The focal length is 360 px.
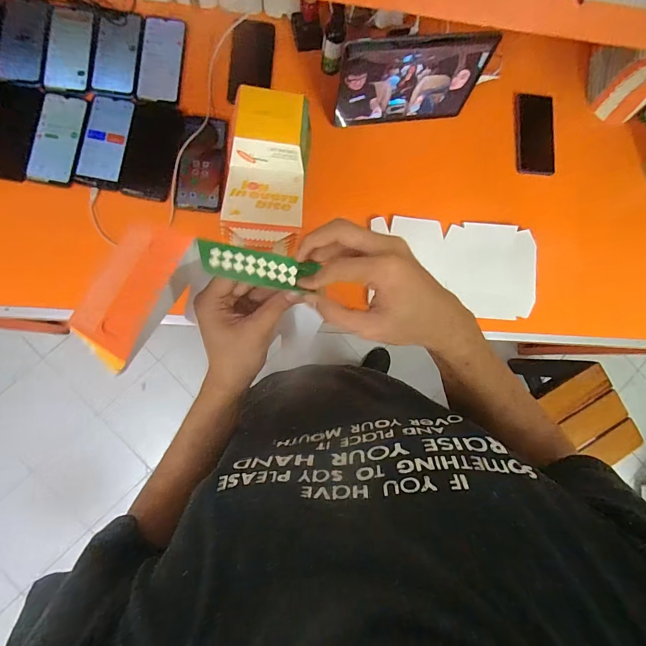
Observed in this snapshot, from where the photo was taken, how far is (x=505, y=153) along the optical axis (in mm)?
862

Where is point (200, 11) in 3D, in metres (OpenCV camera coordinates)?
(-0.227, -0.580, 0.678)

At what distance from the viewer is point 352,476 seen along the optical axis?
0.838 feet

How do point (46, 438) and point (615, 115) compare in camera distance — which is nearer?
point (615, 115)

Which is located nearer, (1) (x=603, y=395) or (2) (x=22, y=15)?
(2) (x=22, y=15)

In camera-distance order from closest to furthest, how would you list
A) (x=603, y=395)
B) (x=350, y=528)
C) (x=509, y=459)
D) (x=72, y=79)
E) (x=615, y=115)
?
(x=350, y=528) < (x=509, y=459) < (x=72, y=79) < (x=615, y=115) < (x=603, y=395)

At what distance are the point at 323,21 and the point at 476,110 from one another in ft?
1.425

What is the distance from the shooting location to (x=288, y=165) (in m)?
0.521

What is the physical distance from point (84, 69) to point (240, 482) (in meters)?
0.758

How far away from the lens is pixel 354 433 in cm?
30.6

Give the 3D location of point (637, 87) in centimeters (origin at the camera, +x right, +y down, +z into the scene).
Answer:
(60.2, -45.1, 69.6)

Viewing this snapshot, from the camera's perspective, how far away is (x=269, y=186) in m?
0.525

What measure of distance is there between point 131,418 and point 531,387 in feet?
5.404

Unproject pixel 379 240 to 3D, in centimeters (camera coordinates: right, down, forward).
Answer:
(4.3, -6.3, 27.7)

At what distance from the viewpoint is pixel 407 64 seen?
1.920 feet

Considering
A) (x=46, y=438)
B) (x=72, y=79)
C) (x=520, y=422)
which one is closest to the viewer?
(x=520, y=422)

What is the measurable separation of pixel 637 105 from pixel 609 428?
3.127 feet

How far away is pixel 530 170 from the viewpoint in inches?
29.72

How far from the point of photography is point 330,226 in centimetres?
29.3

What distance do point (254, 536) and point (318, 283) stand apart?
180mm

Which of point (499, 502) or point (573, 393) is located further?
point (573, 393)

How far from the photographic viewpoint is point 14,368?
1.716 meters

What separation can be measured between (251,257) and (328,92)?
0.579 m
